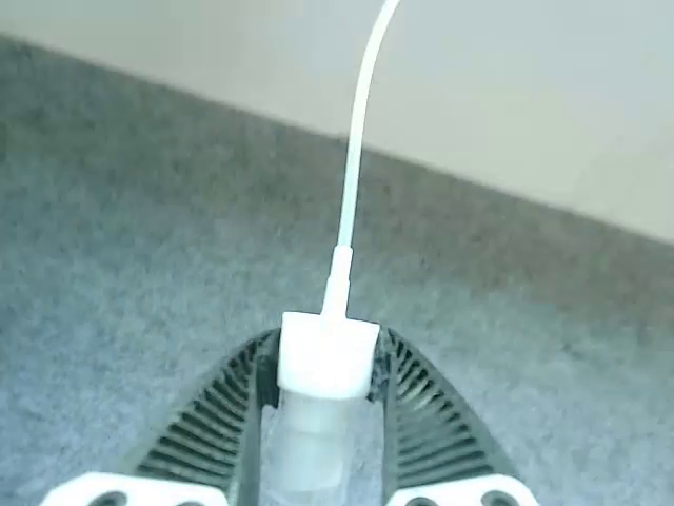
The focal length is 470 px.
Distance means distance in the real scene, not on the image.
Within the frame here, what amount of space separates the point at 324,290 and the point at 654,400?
27.1cm

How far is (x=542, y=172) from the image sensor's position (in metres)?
0.391

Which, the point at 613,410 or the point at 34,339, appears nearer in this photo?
the point at 34,339

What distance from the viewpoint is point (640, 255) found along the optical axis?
1.395 feet

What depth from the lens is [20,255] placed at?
1.027ft

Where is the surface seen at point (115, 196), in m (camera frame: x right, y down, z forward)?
(-0.168, -0.041, 0.343)

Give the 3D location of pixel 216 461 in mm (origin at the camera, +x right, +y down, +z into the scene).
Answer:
(-22, 35, 81)

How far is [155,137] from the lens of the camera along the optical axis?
368 millimetres

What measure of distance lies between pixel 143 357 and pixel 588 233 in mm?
372

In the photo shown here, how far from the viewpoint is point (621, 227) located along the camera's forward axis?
43.1 centimetres

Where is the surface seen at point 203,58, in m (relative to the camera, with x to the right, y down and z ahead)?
(-0.109, -0.147, 0.359)

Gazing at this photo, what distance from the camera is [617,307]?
1.304 feet

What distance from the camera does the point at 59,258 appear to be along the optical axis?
0.317 m

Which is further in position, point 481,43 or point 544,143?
point 544,143

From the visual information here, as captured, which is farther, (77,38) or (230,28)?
(77,38)

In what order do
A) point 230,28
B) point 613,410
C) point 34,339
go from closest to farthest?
point 34,339 < point 230,28 < point 613,410

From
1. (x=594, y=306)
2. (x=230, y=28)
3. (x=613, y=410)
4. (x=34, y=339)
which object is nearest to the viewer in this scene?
(x=34, y=339)

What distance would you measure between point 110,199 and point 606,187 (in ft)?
1.263

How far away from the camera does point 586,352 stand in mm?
374

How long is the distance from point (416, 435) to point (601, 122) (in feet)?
1.057

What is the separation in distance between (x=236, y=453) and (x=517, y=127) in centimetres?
33.3

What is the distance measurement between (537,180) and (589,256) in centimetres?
8.1

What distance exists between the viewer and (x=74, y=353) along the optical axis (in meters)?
0.296
